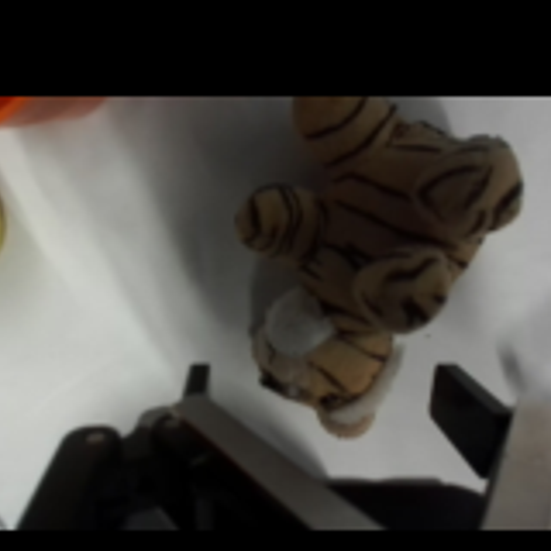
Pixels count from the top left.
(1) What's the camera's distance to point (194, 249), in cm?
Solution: roughly 20.6 cm
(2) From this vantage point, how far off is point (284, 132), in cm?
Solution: roughly 19.6 cm
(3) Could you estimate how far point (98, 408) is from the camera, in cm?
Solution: roughly 22.4 cm
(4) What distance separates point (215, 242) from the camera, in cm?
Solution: roughly 20.6 cm
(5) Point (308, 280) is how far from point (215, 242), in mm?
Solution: roughly 56 mm
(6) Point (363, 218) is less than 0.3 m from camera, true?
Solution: yep
